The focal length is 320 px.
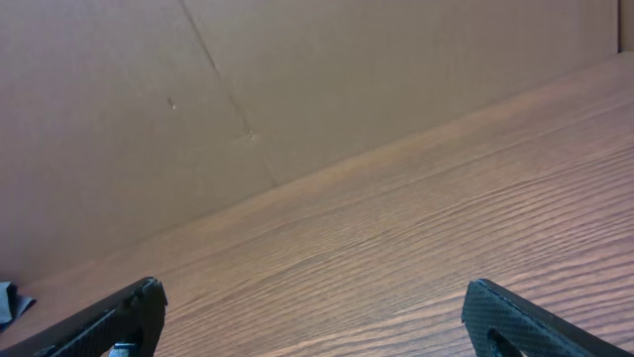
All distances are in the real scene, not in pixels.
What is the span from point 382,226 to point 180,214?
1.462ft

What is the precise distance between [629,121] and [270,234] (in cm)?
49.4

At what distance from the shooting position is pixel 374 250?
378 millimetres

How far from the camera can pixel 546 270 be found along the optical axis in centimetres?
27.0

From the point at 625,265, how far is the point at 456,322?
13.6 cm

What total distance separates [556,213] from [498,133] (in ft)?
0.685

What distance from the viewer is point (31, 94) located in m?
0.545

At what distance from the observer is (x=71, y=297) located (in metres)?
0.590

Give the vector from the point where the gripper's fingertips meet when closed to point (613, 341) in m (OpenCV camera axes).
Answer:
(0.197, 0.073, 0.115)

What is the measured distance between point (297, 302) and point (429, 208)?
19.7 centimetres

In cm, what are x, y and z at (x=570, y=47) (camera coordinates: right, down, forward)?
(45.1, -22.8, 56.1)

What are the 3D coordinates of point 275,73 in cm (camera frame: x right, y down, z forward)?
(-6.6, -17.8, 55.5)

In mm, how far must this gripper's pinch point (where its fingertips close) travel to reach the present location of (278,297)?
301

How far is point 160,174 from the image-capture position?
0.623m

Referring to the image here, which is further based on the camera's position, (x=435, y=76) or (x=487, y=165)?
(x=435, y=76)

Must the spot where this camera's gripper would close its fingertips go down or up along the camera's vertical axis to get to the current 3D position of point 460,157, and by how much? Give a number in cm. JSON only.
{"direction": "up", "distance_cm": 6.4}

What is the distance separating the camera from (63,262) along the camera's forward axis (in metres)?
0.704

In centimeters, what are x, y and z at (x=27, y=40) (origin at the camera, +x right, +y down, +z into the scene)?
(-45.8, -21.8, 50.9)

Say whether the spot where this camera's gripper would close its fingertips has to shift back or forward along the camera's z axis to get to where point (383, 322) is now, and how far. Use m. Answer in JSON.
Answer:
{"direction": "forward", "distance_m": 0.195}

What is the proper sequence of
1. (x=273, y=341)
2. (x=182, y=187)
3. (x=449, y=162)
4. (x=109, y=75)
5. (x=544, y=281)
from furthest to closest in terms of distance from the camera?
(x=182, y=187)
(x=109, y=75)
(x=449, y=162)
(x=273, y=341)
(x=544, y=281)

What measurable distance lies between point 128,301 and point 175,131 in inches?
22.18

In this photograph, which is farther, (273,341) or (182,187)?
(182,187)

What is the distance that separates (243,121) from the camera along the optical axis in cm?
58.7

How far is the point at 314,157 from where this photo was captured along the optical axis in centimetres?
62.6

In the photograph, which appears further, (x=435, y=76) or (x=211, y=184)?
(x=211, y=184)

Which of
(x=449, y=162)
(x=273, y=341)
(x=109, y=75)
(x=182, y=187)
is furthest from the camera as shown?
(x=182, y=187)

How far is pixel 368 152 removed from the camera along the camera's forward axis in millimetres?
623
